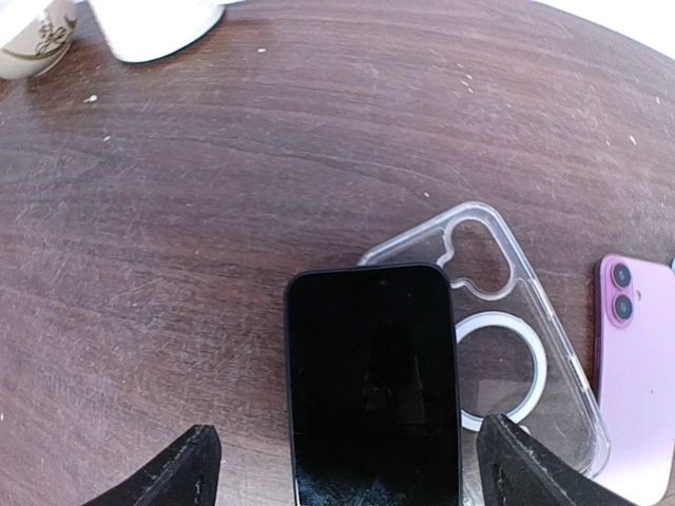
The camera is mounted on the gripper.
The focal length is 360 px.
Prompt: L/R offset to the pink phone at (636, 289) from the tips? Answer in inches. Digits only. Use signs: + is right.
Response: 6.5

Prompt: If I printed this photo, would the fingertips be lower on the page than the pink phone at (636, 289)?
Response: yes

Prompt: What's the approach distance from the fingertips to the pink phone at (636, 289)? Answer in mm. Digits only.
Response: 71

